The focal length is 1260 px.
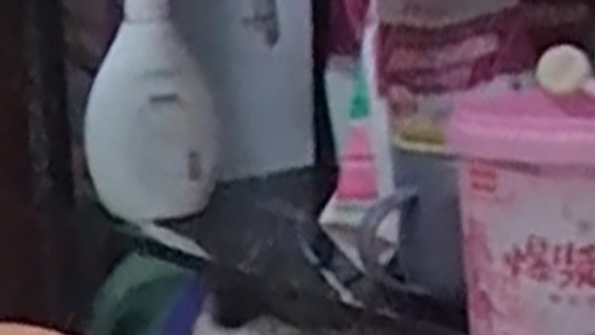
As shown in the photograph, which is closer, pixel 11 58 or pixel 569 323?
pixel 569 323

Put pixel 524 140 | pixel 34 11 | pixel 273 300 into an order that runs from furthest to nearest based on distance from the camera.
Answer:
pixel 34 11 > pixel 273 300 > pixel 524 140

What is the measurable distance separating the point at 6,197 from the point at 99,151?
11.2 centimetres

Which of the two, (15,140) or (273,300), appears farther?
(15,140)

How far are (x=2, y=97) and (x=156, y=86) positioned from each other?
16.2 centimetres

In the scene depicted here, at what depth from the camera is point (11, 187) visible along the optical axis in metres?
1.043

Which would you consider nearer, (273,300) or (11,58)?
(273,300)

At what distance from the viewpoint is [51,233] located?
102.5cm

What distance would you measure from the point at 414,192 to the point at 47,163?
0.402 m

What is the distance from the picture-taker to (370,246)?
30.13 inches

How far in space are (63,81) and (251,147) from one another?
0.812ft

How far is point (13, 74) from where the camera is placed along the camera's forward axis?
1.034m

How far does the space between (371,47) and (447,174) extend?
0.450 ft

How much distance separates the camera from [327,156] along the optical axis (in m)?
1.092

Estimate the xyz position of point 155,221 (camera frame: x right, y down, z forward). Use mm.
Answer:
(-105, 40, 937)

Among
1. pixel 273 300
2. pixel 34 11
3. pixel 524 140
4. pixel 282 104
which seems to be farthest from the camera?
pixel 282 104

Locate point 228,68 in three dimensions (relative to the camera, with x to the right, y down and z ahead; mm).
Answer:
(-68, -97, 1256)

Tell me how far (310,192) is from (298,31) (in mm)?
183

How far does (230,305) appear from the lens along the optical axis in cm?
96.5

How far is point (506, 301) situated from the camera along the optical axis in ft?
2.000

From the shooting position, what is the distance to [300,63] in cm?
115.5

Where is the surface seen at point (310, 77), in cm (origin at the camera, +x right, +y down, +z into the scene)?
(1.2, -8.0, 113.9)

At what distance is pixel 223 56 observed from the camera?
126.9 cm
